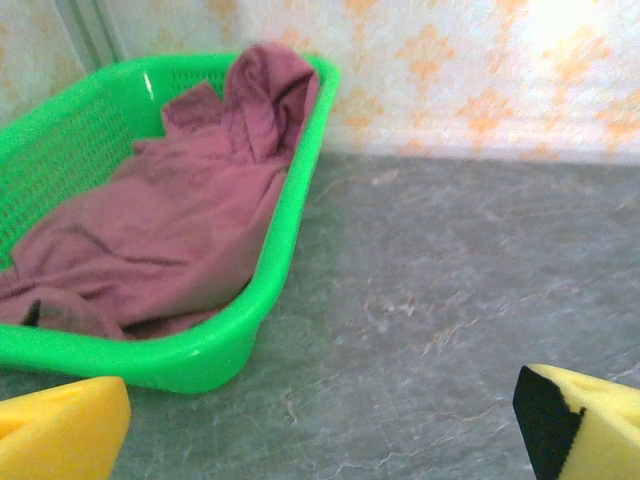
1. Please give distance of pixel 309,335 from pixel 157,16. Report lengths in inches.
About 14.9 in.
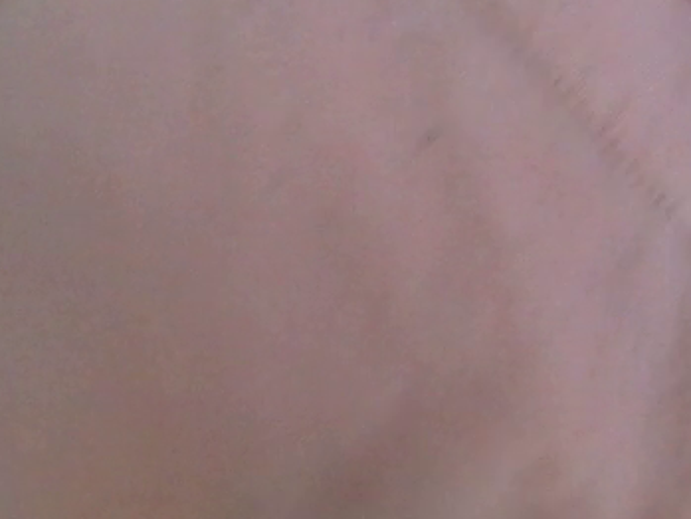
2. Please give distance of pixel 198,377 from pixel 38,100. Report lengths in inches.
About 1.6 in.
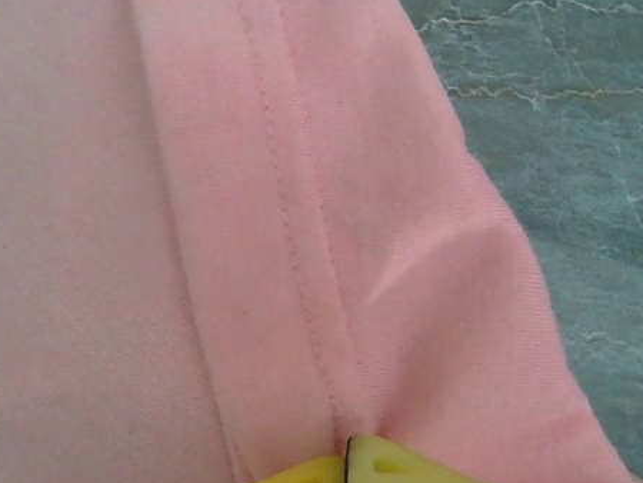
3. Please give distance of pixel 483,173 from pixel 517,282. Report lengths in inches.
About 0.8 in.
